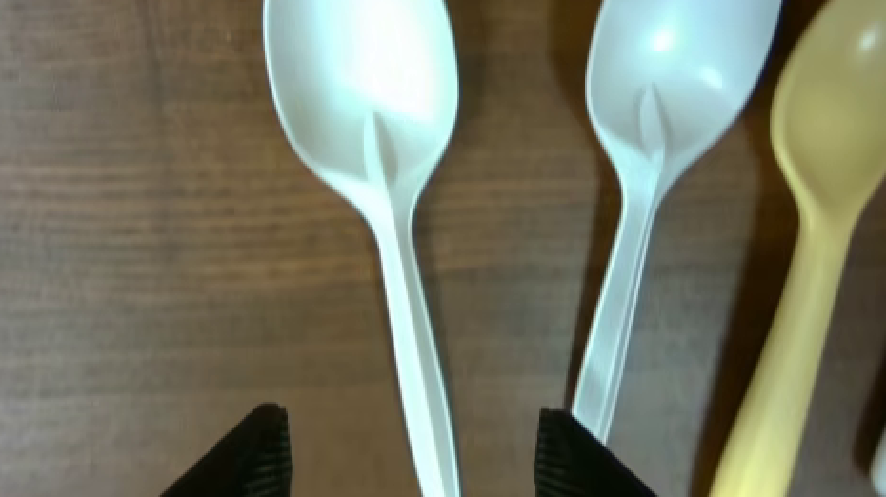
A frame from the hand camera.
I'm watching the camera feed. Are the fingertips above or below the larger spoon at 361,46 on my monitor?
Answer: below
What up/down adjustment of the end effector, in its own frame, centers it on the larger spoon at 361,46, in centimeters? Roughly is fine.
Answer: 5 cm up
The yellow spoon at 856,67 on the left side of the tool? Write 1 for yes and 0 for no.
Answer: 0
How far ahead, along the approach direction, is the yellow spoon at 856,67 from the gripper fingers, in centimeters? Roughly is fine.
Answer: 6 cm
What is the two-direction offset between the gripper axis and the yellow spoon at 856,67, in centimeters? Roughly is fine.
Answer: 9 cm to the right, 4 cm up
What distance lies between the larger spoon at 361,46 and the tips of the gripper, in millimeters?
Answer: 72 mm
